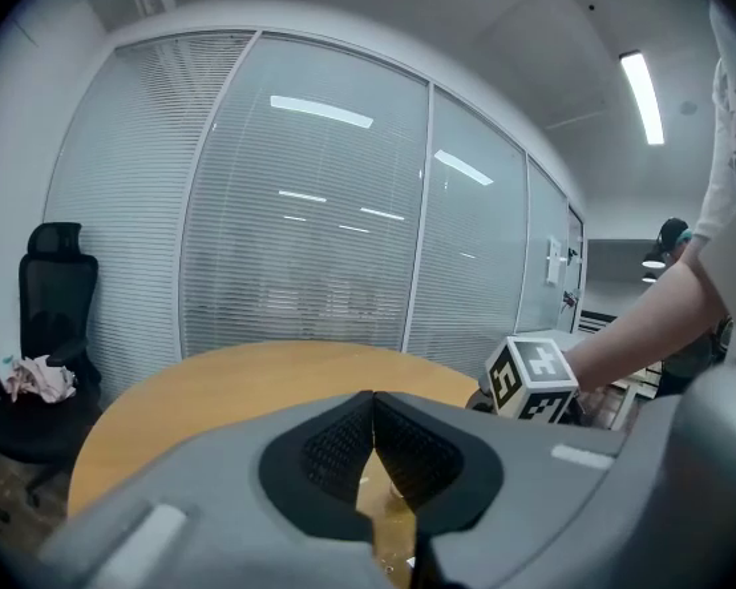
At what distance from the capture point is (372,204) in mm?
929

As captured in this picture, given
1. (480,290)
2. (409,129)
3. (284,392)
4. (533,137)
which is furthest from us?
(533,137)

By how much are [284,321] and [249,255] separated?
0.323 metres

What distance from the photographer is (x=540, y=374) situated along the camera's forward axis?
0.473 ft

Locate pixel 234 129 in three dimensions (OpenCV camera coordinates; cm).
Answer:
(-61.1, -74.9, 65.9)

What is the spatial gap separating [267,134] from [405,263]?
3.026 feet

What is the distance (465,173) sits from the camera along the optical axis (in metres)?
1.105

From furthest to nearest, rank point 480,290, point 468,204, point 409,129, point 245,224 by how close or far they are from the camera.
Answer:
point 480,290 → point 468,204 → point 409,129 → point 245,224

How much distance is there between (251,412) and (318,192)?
2.822ft

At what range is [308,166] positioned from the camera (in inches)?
31.74

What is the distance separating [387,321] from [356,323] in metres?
0.166

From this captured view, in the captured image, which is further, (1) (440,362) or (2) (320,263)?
(1) (440,362)

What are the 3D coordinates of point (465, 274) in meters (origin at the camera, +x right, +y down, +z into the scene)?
(0.616, -0.126, 1.188)

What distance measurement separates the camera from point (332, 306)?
36.45 inches

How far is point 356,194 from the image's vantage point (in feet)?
2.946

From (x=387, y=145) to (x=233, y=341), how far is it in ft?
4.007

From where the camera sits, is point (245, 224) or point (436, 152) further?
point (436, 152)

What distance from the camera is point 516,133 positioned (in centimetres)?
129.8

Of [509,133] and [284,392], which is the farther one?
[509,133]

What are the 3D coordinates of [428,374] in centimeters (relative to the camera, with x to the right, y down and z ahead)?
(21.3, 28.4, 66.7)

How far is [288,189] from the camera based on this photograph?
793mm

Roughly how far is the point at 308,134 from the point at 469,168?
101.3 cm

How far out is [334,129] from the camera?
812mm
